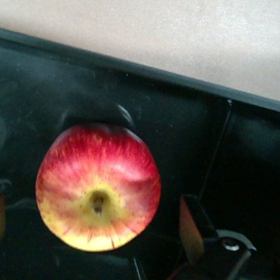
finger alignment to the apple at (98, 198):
Right 0.3cm and up 0.7cm
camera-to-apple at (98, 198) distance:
16.5cm
